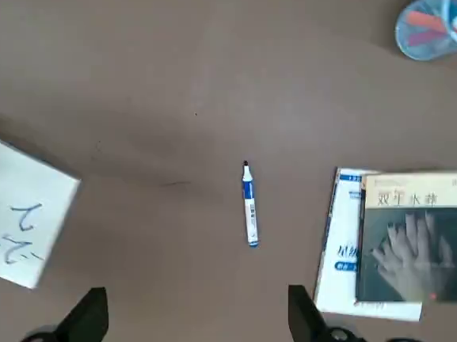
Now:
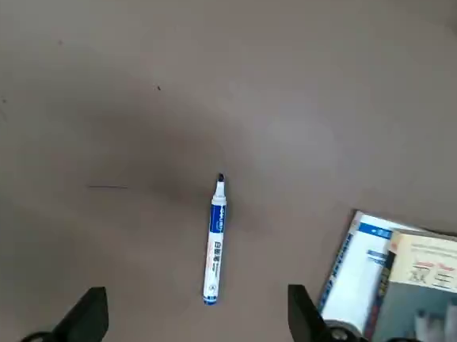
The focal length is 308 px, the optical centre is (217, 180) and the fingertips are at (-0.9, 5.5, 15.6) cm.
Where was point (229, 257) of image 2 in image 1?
[260, 212]
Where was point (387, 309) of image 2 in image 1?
[368, 227]
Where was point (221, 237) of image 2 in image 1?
[253, 201]
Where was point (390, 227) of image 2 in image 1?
[360, 174]
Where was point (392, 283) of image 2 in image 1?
[367, 209]
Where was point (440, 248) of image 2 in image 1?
[393, 180]
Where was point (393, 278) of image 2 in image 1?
[367, 205]
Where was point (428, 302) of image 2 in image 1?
[393, 216]
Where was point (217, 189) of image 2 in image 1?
[245, 171]
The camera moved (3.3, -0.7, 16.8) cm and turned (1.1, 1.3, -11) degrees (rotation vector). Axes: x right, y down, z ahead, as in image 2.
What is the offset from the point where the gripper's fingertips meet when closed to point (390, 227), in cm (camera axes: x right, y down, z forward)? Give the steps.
In image 1: (360, 174)
Lens distortion: small
Corrected for the turn = (360, 174) rotated by (-1.1, -1.3, 11) degrees = (350, 206)
Parallax in x = 350 - 390 = -40 px
Pixels from centre = 350 - 217 = 133 px
Depth = (focal length · move right - pixels from centre · move ahead) / parallax = (308 · 3.3 - 133 · 16.8) / (-40) = (1016.4 - 2234.4) / (-40) = -1218 / (-40) = 30.4 cm
Right of the camera ≈ 17.3 cm
Down from the camera ≈ 4.7 cm
Offset = (right, down, depth) - fingertips = (17.3, 4.7, 30.4) - (-0.9, 5.5, 15.6) = (18.2, -0.8, 14.8) cm
Would closing now pinch that exact spot? no
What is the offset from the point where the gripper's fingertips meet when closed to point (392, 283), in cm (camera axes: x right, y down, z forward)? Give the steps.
In image 1: (367, 209)
Lens distortion: small
Corrected for the turn = (367, 209) rotated by (-1.1, -1.3, 11) degrees = (350, 242)
Parallax in x = 350 - 392 = -42 px
Pixels from centre = 350 - 217 = 133 px
Depth = (focal length · move right - pixels from centre · move ahead) / parallax = (308 · 3.3 - 133 · 16.8) / (-42) = (1016.4 - 2234.4) / (-42) = -1218 / (-42) = 29.0 cm
Right of the camera ≈ 16.7 cm
Down from the camera ≈ 9.9 cm
Offset = (right, down, depth) - fingertips = (16.7, 9.9, 29.0) - (-0.9, 5.5, 15.6) = (17.6, 4.4, 13.4) cm
Would closing now pinch that exact spot? no
